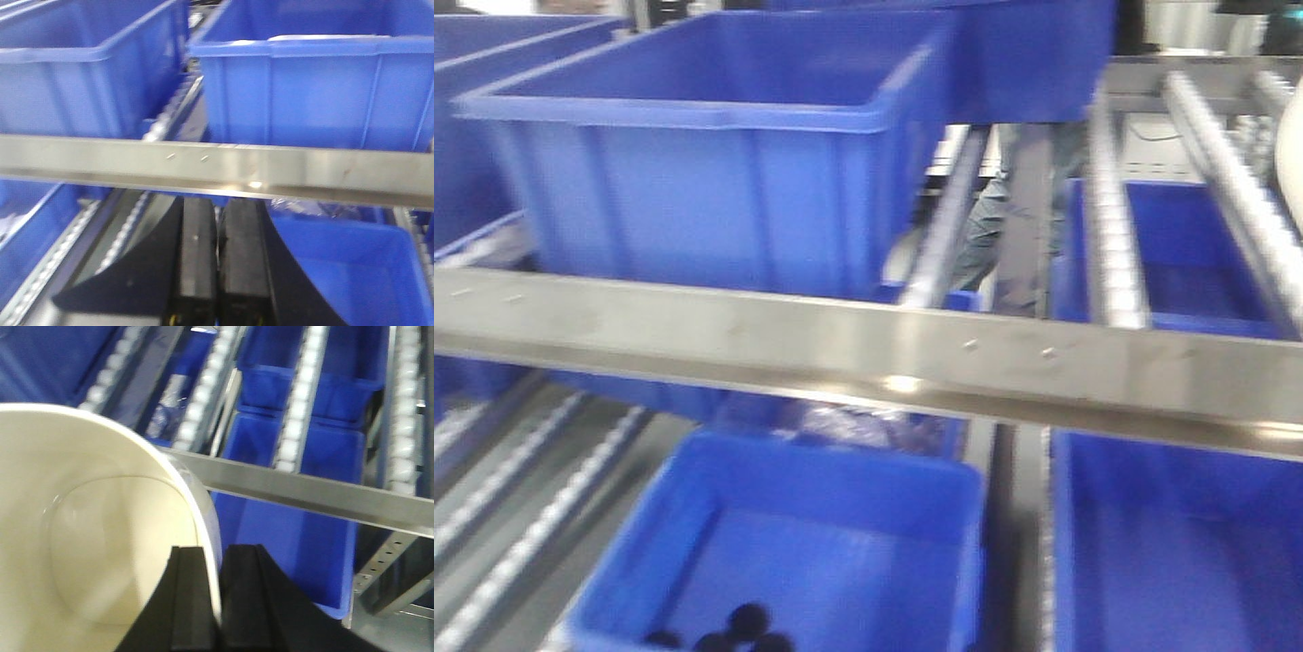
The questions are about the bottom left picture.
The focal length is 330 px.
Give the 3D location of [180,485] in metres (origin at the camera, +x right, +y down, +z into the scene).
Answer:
(-0.012, 0.003, 0.112)

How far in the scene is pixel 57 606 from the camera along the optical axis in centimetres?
16.8

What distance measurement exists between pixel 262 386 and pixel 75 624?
816 millimetres

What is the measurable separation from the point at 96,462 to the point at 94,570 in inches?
2.33

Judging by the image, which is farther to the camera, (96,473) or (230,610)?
(96,473)

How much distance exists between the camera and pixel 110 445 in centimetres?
13.7

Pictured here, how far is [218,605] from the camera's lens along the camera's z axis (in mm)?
86

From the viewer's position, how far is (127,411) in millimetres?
482

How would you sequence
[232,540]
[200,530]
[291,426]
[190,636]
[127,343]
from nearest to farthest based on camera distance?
[190,636]
[200,530]
[291,426]
[127,343]
[232,540]

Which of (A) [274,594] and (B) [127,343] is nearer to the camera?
(A) [274,594]

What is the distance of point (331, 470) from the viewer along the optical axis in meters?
0.995

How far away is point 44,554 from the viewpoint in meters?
0.170

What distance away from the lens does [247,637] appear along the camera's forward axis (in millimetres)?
73

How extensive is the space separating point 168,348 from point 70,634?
0.477 metres

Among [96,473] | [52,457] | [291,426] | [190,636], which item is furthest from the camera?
[291,426]

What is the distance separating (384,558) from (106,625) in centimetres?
66.8

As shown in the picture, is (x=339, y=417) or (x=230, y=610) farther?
(x=339, y=417)

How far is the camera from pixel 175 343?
21.74 inches

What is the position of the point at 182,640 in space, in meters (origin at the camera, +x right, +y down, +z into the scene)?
(-0.007, 0.034, 0.071)

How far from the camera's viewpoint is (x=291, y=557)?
2.718 feet

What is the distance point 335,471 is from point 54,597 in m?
0.930

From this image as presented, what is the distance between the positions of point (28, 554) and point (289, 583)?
0.437ft

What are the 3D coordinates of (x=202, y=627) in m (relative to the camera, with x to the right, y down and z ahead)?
(-0.003, 0.033, 0.074)
